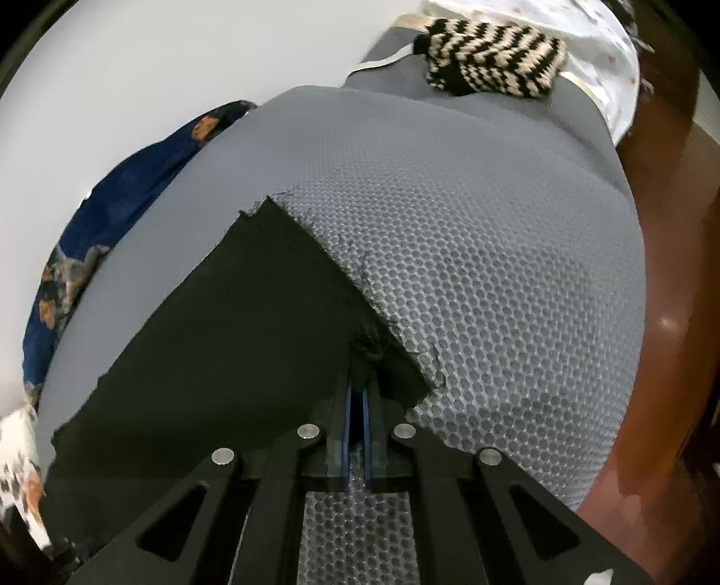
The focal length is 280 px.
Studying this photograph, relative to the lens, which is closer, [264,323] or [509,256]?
[509,256]

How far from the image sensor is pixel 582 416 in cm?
8.1

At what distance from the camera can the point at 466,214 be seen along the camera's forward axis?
146mm

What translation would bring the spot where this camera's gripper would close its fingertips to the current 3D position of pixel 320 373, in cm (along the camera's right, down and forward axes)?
(-1.9, -0.3, 0.1)

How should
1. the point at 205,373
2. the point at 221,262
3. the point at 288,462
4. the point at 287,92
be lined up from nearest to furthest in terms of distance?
the point at 288,462 → the point at 205,373 → the point at 221,262 → the point at 287,92

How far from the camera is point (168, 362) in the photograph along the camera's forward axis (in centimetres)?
16.3

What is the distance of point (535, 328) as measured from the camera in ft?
0.348

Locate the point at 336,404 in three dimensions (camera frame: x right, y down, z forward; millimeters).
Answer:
(-8, 35, 92)

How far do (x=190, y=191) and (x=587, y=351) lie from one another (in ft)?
1.443

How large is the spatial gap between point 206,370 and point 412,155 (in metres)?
0.206

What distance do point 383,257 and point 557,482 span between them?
0.142 metres

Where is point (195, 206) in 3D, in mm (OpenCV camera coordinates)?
(-194, -117, 276)

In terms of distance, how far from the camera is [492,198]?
0.145 meters

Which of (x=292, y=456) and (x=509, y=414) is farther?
(x=509, y=414)

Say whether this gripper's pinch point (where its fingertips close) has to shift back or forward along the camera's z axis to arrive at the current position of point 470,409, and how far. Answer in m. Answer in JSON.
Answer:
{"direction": "back", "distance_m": 0.027}

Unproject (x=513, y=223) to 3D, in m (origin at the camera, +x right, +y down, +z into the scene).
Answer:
(0.087, -0.045, 0.133)

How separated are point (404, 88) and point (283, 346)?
1.816ft

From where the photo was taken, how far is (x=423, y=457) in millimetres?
64

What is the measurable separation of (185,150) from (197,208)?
0.233 metres

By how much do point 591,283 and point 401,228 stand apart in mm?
111

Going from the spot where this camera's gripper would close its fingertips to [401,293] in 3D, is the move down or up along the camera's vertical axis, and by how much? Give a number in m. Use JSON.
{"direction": "up", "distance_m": 0.042}

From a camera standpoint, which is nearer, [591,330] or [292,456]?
[292,456]

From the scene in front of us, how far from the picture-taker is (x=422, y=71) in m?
0.403

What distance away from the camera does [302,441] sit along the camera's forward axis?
72mm

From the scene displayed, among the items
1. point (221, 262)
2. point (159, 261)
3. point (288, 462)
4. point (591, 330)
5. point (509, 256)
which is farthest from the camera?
point (159, 261)

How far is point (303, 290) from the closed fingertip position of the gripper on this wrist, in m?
0.061

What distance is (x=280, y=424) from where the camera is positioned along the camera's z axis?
0.123 metres
